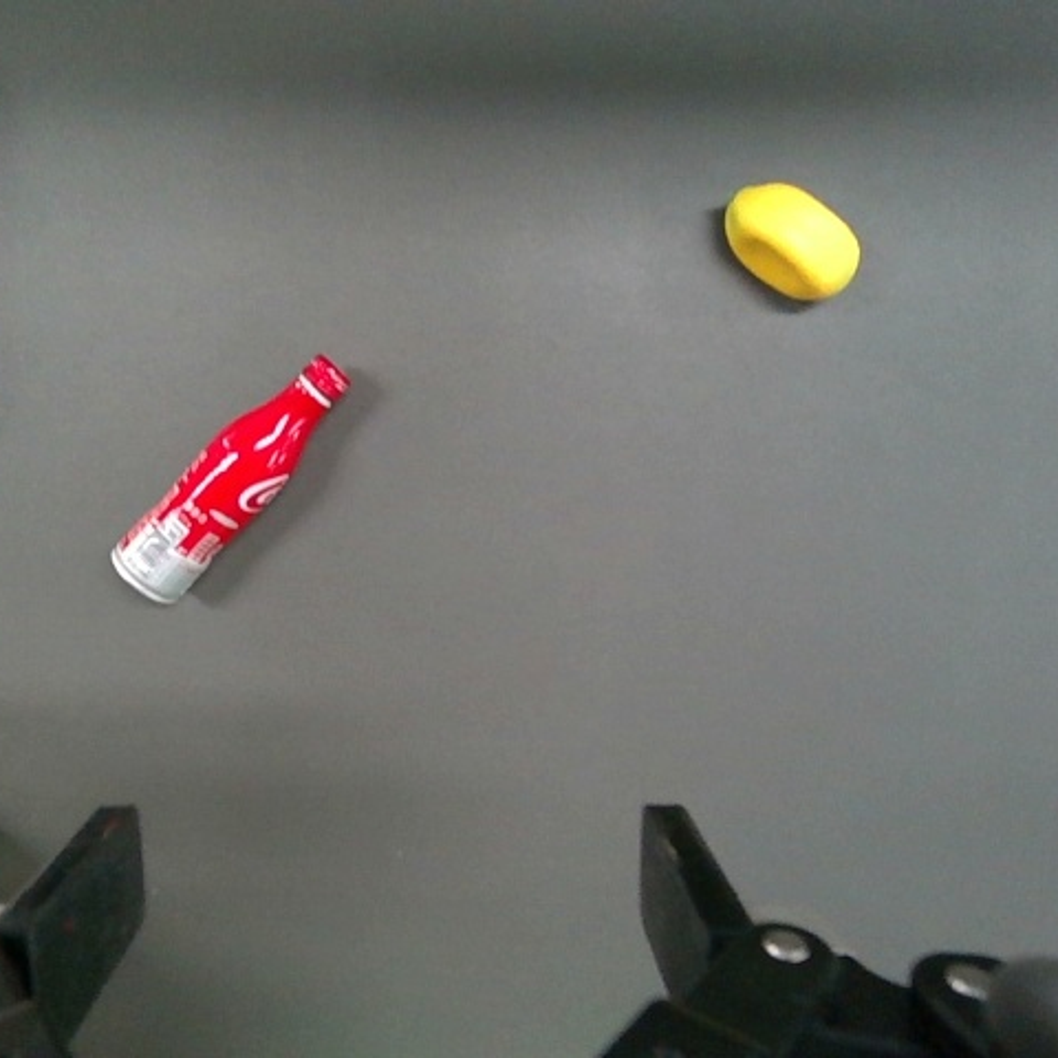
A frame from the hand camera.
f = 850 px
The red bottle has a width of 5.0 centimeters.
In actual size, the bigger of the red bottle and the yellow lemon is the red bottle.
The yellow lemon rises 3.7 centimeters from the table.
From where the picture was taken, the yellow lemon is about 51.0 centimeters away.
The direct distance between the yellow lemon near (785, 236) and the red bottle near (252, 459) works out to 35.1 centimeters.
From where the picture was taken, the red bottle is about 52.5 centimeters away.
